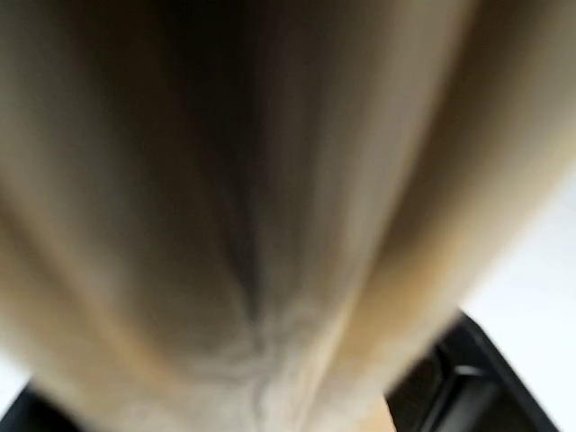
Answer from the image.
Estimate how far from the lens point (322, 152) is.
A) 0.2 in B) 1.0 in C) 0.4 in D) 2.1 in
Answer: D) 2.1 in
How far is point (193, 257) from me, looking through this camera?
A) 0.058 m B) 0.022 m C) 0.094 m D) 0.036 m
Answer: A) 0.058 m
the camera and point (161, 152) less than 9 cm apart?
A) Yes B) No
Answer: A) Yes
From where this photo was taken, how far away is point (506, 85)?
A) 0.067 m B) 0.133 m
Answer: A) 0.067 m
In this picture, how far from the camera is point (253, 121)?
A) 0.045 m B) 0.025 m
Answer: A) 0.045 m
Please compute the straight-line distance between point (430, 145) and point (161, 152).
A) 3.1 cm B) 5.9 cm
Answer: B) 5.9 cm
